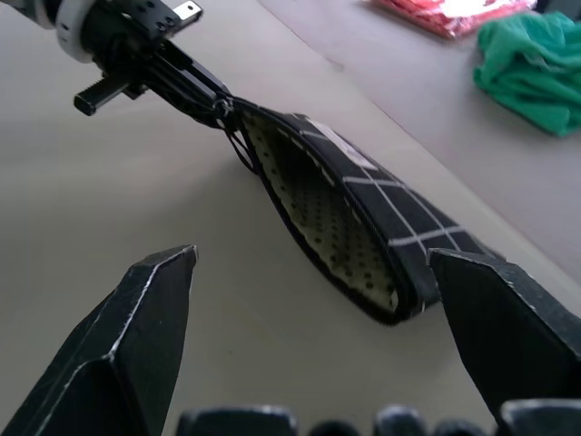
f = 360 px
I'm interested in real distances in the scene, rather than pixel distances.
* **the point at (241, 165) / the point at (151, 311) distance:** 8 inches
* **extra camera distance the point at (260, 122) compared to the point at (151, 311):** 6 inches
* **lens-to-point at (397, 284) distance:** 6 inches
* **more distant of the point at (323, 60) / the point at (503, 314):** the point at (323, 60)
